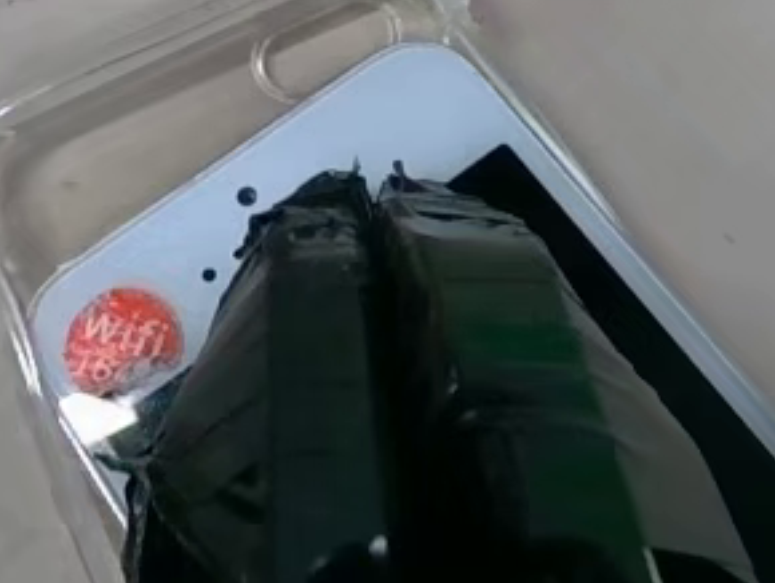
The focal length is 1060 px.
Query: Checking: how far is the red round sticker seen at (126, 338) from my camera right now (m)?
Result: 0.104m
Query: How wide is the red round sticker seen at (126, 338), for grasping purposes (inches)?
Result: 0.4in
